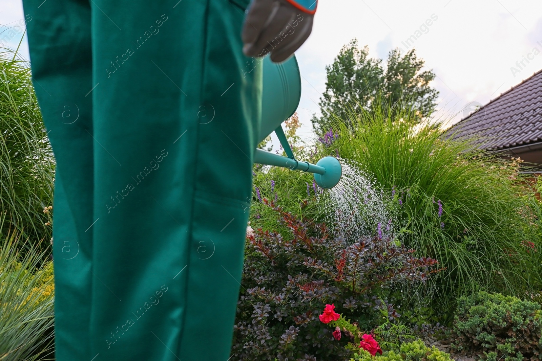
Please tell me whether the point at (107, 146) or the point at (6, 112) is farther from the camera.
As for the point at (107, 146) and the point at (6, 112), the farther away is the point at (6, 112).
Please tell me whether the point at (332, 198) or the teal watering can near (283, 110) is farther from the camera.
As for the point at (332, 198) and the teal watering can near (283, 110), the farther away is the point at (332, 198).
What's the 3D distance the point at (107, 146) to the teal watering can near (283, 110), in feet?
Measured in 3D, the distance from the point at (107, 146) to the teal watering can near (283, 110) is 1.5 feet.
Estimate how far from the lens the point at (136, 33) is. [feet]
The point at (136, 33) has a depth from the camera of 3.8 feet.
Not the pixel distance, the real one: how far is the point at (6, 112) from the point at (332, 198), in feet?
A string stretched from the point at (6, 112) to the point at (332, 198) would measure 4.3 feet.
